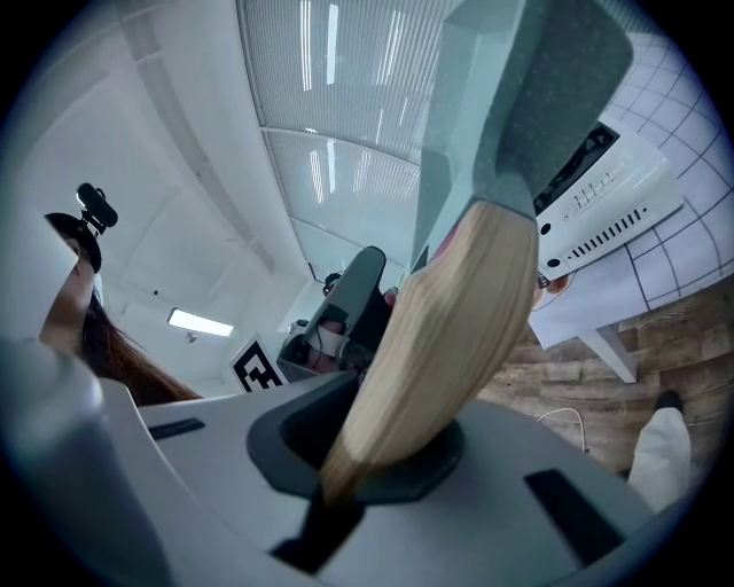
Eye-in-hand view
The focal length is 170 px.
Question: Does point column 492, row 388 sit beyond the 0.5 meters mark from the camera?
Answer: yep

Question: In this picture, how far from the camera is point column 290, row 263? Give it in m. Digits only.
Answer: 3.34

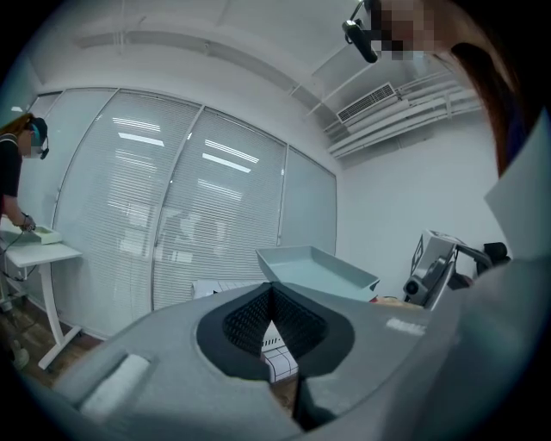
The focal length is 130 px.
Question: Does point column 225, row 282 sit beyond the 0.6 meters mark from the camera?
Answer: yep

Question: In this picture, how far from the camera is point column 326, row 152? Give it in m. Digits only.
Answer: 1.97

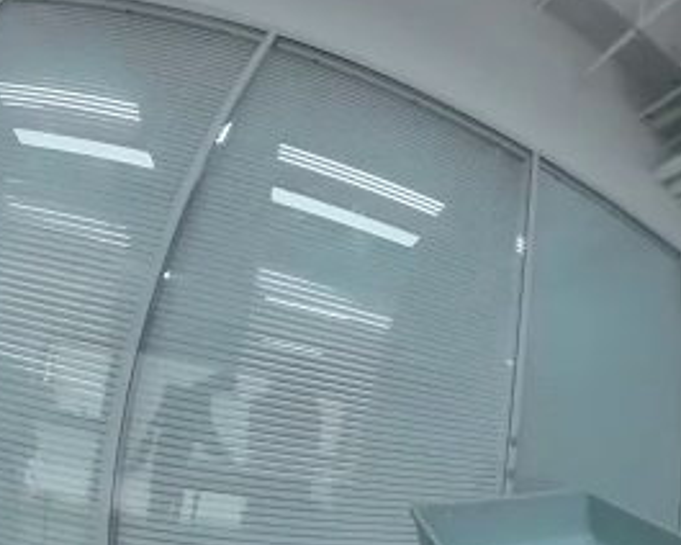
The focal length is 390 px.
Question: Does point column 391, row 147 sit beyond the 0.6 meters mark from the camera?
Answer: yep

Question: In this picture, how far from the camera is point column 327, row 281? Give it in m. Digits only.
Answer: 1.11

